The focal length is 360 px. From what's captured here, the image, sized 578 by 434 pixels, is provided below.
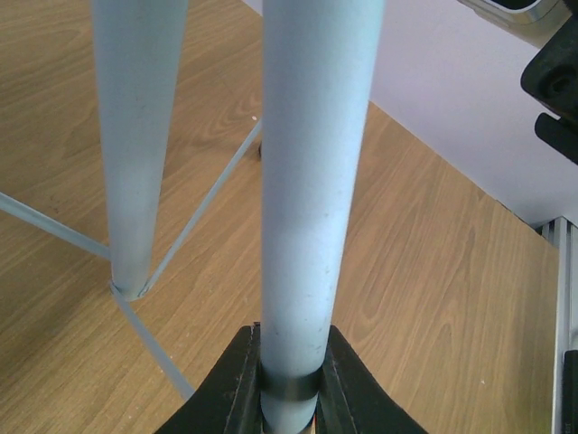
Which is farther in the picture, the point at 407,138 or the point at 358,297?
the point at 407,138

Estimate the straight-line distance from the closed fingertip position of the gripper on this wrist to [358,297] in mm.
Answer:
218

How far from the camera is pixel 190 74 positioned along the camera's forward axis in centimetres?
35.5

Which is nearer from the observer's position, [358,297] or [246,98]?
[358,297]

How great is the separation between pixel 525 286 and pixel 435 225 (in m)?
0.127

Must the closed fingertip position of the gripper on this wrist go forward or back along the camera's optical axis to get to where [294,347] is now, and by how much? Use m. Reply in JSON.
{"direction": "back", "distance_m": 0.027}

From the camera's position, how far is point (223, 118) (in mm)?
343

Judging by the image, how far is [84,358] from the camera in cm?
20.8

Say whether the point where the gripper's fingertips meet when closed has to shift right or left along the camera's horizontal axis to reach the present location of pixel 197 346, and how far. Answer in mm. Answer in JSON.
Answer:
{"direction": "left", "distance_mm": 61}

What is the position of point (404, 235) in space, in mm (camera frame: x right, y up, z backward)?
(118, -15, -360)

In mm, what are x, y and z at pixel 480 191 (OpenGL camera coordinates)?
(249, 38, -454)

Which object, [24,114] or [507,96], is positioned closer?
[24,114]

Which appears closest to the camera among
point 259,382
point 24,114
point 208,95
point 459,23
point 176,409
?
point 259,382

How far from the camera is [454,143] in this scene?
19.51 inches

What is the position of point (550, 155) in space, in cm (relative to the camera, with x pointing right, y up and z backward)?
(33.6, 8.3, -44.8)

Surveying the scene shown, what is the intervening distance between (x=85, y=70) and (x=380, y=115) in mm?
328

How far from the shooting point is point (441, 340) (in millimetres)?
314

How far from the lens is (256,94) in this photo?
37.8 centimetres

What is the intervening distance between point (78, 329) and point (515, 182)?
540 mm

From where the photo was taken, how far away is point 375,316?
300mm

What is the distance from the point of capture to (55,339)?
0.678 ft

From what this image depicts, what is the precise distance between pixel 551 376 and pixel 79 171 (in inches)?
18.16

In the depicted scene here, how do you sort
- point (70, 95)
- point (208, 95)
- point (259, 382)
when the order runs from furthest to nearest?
1. point (208, 95)
2. point (70, 95)
3. point (259, 382)

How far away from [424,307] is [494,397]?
9.4cm

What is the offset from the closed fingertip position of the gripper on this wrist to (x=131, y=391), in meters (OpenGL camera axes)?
(-0.094, -0.067, -0.113)

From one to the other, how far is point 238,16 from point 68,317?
15.37 inches

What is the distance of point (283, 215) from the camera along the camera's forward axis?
0.053 m
